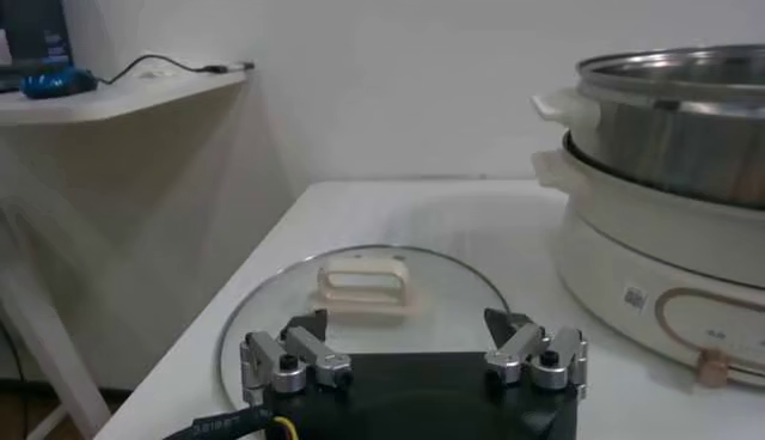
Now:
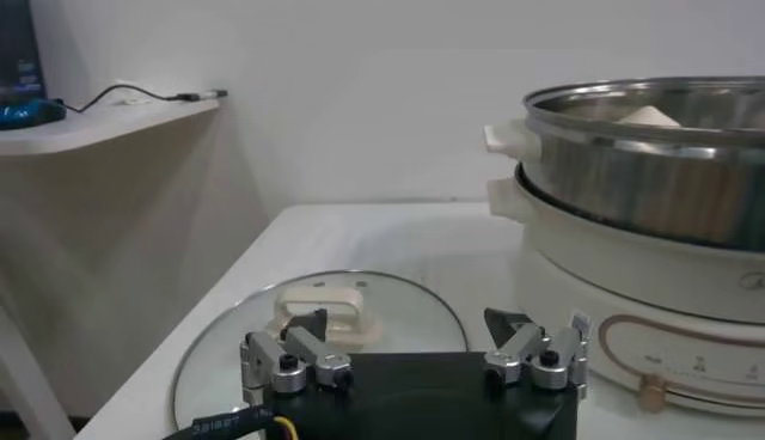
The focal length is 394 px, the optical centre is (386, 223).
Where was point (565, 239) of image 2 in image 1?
[622, 210]
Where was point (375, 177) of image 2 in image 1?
[403, 153]
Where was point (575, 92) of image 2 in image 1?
[629, 61]
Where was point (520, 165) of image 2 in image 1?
[568, 137]
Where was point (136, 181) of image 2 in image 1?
[162, 156]
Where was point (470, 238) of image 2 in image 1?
[503, 215]
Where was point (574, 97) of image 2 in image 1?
[628, 66]
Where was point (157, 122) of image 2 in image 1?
[188, 93]
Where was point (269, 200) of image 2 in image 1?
[295, 176]
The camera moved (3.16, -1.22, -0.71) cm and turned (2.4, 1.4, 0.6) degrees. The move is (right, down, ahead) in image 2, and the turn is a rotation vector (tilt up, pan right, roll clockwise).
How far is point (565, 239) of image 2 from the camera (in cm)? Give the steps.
In image 1: (622, 210)
Lens distortion: small
Without the rotation = (622, 210) rotated by (-2.4, -1.4, -0.6) degrees = (609, 224)
Parallax in x = 609 - 565 = 44 px
Pixels from centre = 609 - 386 = 223 px
Depth = (focal length * move right - pixels from centre * move ahead) / parallax = (394 * 3.16 - 223 * (-0.71)) / 44 = (1245.04 - (-158.33)) / 44 = 1403.37 / 44 = 31.9 cm
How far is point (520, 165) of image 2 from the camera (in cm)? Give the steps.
In image 1: (568, 137)
Lens distortion: small
Without the rotation = (568, 137) rotated by (-2.4, -1.4, -0.6) degrees = (554, 153)
Parallax in x = 554 - 520 = 34 px
Pixels from centre = 554 - 386 = 168 px
Depth = (focal length * move right - pixels from centre * move ahead) / parallax = (394 * 3.16 - 168 * (-0.71)) / 34 = (1245.04 - (-119.28)) / 34 = 1364.32 / 34 = 40.1 cm
